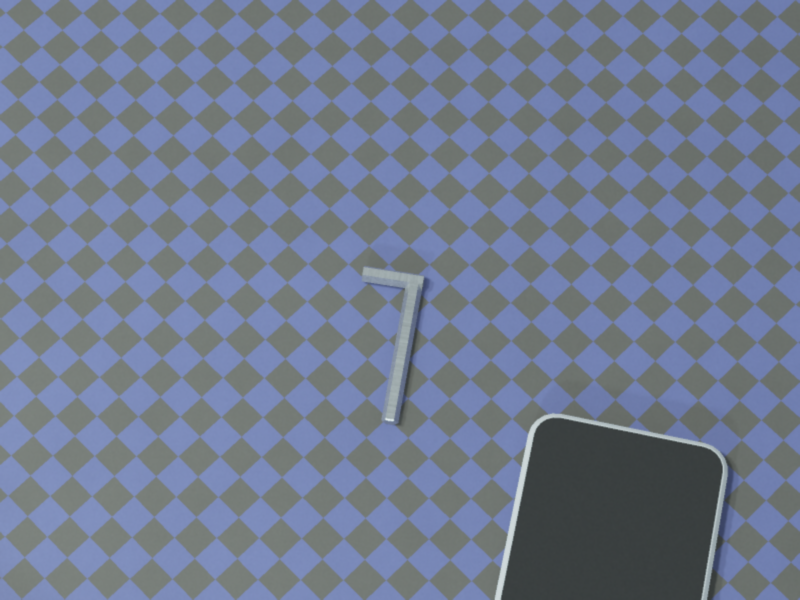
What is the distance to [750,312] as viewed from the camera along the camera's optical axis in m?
0.849

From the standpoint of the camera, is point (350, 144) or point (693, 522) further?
point (350, 144)

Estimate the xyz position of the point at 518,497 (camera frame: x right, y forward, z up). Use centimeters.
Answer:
(4.4, 81.4, -7.4)

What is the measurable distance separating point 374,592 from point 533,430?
8.5 centimetres

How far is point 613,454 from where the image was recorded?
2.690ft

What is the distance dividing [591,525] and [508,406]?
5.8 centimetres

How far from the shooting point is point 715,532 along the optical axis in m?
0.809

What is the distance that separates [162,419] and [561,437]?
0.152m

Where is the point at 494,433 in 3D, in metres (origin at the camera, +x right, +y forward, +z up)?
(0.036, 0.832, -0.051)

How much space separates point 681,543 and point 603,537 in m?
0.029

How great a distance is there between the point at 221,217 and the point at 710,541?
229mm

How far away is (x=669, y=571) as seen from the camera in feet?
2.635

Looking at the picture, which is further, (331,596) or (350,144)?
(350,144)

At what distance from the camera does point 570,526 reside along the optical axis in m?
0.810

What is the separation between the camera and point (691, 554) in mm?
806

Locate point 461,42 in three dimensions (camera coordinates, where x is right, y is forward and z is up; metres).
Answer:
(0.025, 0.893, 0.105)

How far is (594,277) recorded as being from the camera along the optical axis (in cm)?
85.5

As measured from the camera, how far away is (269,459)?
828 millimetres

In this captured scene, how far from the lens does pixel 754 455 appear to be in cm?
82.8

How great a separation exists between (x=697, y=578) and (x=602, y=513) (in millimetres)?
42
